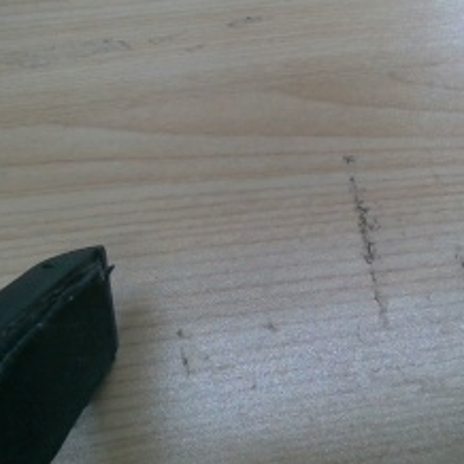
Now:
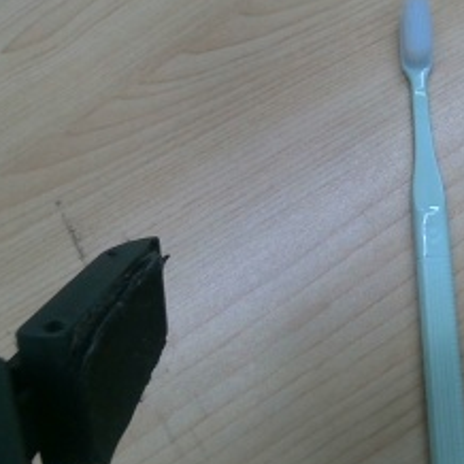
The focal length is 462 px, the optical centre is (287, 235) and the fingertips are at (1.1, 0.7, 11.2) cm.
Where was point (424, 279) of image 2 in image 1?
out of view
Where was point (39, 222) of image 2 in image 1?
[306, 174]
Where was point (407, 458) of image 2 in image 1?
out of view
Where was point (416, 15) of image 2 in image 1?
out of view
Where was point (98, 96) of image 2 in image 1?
[451, 50]
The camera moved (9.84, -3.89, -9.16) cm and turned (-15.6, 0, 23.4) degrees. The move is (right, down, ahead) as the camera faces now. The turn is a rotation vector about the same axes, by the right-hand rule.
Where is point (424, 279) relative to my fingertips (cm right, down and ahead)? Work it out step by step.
In image 1: out of view, so can't triangulate
Depth by eye: about 16.7 cm
Right of the camera = (x - centre x) * depth / focal length = (424 - 287) * 16.7 / 462 = 5.0 cm
Down from the camera = (y - centre y) * depth / focal length = (279 - 235) * 16.7 / 462 = 1.6 cm
Offset = (right, down, depth) - fingertips = (5.0, 1.6, 16.7) - (1.1, 0.7, 11.2) = (3.9, 0.9, 5.5) cm
Between the fingers? no
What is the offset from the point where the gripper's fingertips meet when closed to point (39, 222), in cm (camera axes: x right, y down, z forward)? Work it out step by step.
In image 1: (306, 174)
Lens distortion: small
Without the rotation = (306, 174) rotated by (15.6, 0, -23.4) degrees = (253, 39)
Shift in x = 253 - 39 = 214 px
Pixels from centre = 253 - 287 = -34 px
Depth = (focal length * move right - pixels from centre * move ahead) / shift = (462 * 9.84 - (-34) * (-9.16)) / 214 = (4546.08 - 311.44) / 214 = 4234.64 / 214 = 19.8 cm
Right of the camera = (x - centre x) * depth / focal length = (39 - 287) * 19.8 / 462 = -10.6 cm
Down from the camera = (y - centre y) * depth / focal length = (222 - 235) * 19.8 / 462 = -0.6 cm
Offset = (right, down, depth) - fingertips = (-10.6, -0.6, 19.8) - (1.1, 0.7, 11.2) = (-11.7, -1.3, 8.6) cm
Between the fingers? no
